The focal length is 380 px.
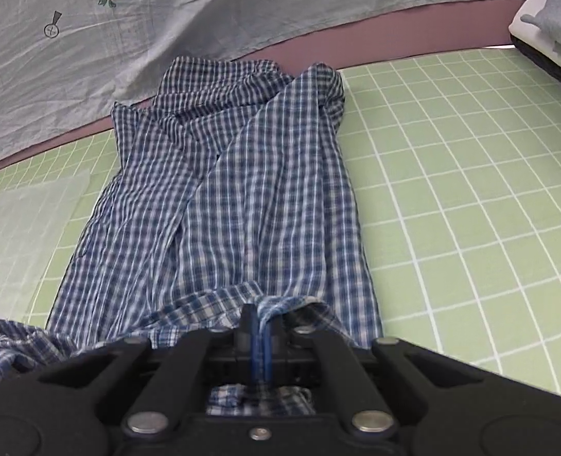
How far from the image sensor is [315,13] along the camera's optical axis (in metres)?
0.499

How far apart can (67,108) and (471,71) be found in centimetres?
65.5

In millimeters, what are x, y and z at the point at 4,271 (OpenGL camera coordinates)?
(-356, -59, -404)

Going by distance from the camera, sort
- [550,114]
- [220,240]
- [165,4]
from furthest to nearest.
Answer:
[165,4] → [550,114] → [220,240]

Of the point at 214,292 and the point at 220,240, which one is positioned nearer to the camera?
the point at 214,292

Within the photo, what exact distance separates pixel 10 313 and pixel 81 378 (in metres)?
0.386

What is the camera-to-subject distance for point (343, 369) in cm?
7.8

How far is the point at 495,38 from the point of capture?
0.494 m

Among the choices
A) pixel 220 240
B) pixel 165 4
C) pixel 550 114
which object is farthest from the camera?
pixel 165 4

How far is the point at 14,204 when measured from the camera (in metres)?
0.514

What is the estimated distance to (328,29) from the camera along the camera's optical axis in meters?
0.513

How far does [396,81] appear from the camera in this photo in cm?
47.9

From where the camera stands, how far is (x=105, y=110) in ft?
1.892

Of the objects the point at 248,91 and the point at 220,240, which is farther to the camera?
the point at 248,91

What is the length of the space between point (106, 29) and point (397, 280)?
1.725 feet

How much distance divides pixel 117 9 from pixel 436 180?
18.98 inches

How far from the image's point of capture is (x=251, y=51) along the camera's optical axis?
0.532m

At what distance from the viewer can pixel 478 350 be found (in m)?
0.228

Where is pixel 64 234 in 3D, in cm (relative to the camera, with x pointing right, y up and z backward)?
(-26.5, -1.0, -42.1)

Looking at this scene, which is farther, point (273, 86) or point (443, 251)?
point (273, 86)

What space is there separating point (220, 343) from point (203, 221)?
0.202 meters

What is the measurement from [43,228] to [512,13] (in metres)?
0.780

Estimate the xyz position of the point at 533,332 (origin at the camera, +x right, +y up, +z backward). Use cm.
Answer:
(18.0, -7.4, -22.3)
